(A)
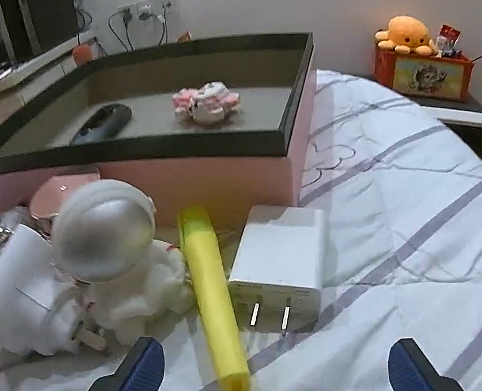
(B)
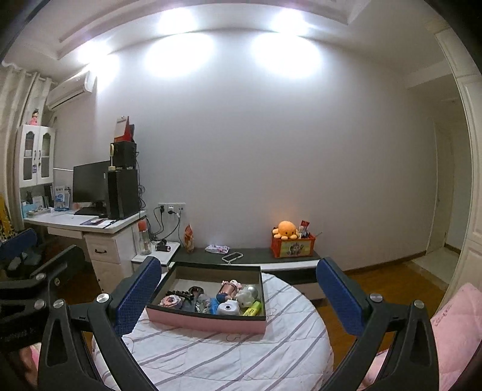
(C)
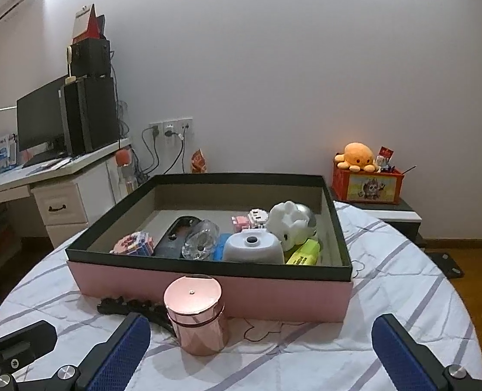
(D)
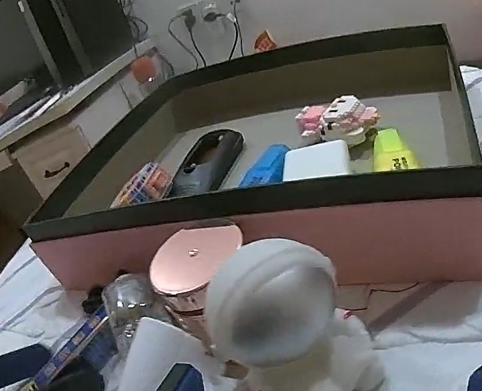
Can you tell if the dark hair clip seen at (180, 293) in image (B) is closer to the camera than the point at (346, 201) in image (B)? Yes.
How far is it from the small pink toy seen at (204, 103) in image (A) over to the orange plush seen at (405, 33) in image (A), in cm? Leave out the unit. 97.7
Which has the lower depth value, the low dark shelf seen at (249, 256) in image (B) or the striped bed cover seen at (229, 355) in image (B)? striped bed cover
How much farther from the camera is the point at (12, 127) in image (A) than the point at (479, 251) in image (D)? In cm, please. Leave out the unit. 14.1
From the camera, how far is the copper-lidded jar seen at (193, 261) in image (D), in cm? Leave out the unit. 16.7
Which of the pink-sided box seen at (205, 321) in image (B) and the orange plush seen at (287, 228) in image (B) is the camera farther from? orange plush
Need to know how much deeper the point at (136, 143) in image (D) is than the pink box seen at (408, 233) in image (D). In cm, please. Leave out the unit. 21.9
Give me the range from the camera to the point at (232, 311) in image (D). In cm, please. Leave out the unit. 12.1
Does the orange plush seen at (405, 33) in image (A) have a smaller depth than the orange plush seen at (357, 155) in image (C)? Yes.
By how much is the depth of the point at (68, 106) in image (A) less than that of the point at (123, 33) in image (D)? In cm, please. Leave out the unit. 93.0
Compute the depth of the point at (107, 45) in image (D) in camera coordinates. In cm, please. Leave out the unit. 123.3
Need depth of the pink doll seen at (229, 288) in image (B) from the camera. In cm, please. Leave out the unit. 47.1
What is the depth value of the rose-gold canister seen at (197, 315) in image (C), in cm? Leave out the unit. 16.3
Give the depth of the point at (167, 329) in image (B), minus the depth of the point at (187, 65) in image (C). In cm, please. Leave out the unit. -89.4
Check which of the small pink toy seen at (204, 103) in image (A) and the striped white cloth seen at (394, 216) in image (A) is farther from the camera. small pink toy
